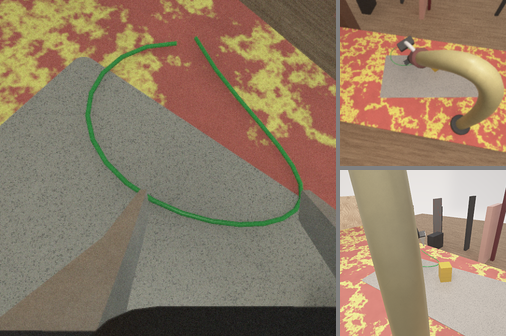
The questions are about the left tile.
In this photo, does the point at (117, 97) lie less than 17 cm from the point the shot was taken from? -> no
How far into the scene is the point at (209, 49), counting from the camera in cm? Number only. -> 34.1
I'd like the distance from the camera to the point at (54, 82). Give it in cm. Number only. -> 29.7
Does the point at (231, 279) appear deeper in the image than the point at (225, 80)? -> no
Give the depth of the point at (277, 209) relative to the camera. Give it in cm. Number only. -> 28.0
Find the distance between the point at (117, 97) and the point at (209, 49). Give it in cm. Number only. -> 10.9
